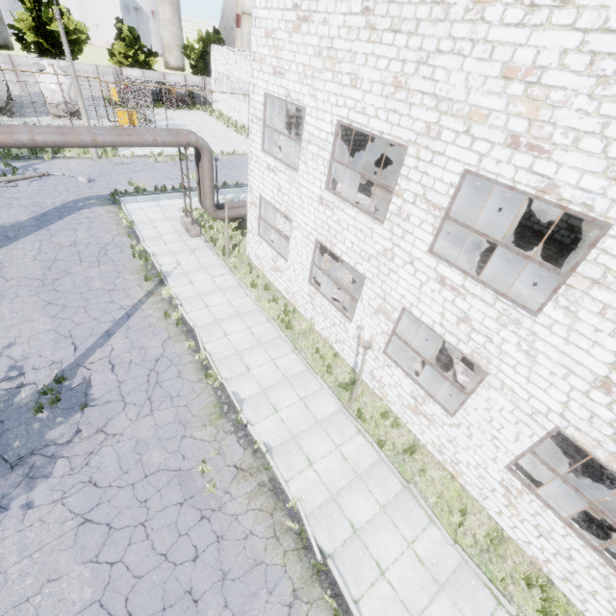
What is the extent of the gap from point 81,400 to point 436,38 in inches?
527

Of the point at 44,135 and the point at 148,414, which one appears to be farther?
the point at 44,135

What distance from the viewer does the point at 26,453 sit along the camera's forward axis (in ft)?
26.9

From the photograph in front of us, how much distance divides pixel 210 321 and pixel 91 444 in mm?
5790

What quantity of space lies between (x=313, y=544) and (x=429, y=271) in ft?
24.6

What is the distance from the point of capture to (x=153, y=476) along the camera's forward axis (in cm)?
832

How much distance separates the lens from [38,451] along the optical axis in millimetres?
8375

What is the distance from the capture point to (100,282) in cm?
1395

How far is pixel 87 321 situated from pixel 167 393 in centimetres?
496

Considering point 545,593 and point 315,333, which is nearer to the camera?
point 545,593

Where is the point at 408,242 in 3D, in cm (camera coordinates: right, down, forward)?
(278, -182, 851)

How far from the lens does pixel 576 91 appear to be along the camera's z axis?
506 centimetres

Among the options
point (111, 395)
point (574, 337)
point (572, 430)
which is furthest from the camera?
point (111, 395)

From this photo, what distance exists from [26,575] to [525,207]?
66.5ft

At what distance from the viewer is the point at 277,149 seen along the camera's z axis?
47.8ft

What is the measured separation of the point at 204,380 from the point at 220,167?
23.6 metres

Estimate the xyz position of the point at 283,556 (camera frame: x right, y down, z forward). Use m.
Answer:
(-0.59, 6.00, 7.43)

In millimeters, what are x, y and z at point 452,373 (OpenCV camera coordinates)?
(5787, 2634, 12305)

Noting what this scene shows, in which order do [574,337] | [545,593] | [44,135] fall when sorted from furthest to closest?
[44,135]
[545,593]
[574,337]

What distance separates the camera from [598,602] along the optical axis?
7082 millimetres

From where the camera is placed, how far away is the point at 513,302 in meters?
6.79

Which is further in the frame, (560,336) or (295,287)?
(295,287)

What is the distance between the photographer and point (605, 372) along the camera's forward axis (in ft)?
19.0
